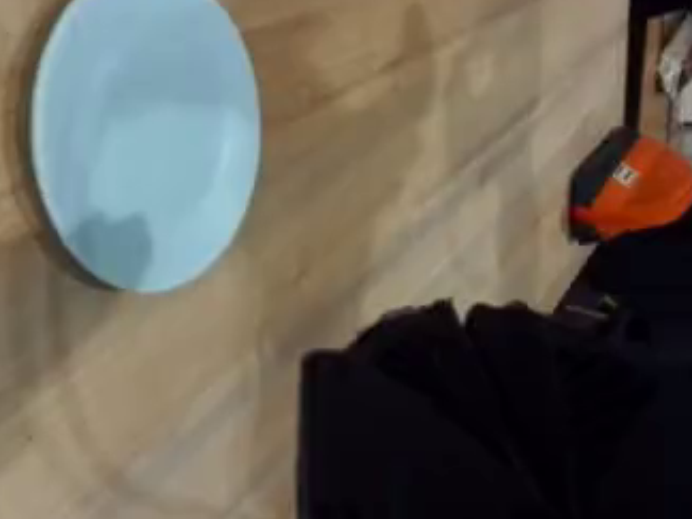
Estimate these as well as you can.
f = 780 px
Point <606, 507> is 19 cm above the tabletop.
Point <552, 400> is 17 cm above the tabletop.
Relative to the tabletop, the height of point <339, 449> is 15 cm.
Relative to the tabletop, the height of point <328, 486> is 15 cm.
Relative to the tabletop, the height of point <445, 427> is 16 cm.
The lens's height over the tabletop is 21 cm.
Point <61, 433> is 0 cm above the tabletop.
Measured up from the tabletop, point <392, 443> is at 16 cm.
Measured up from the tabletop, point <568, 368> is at 17 cm.
